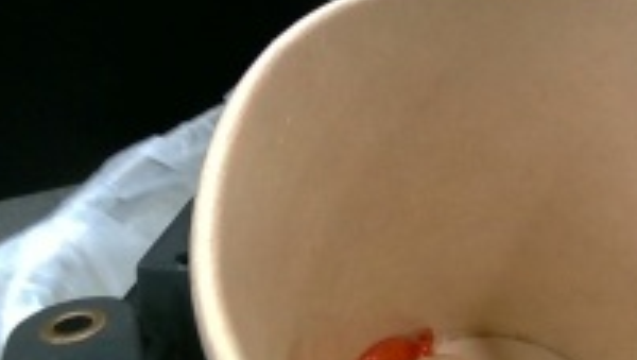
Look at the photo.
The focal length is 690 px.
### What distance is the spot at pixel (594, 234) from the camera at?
about 13 cm

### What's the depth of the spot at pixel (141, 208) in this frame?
about 26 cm

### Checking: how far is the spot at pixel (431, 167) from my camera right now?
about 13 cm

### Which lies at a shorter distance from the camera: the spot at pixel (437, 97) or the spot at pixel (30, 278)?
the spot at pixel (437, 97)

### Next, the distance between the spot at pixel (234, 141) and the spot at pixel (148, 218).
about 19 cm

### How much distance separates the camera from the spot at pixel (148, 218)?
about 26 cm

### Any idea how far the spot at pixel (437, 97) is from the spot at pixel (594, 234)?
about 4 cm

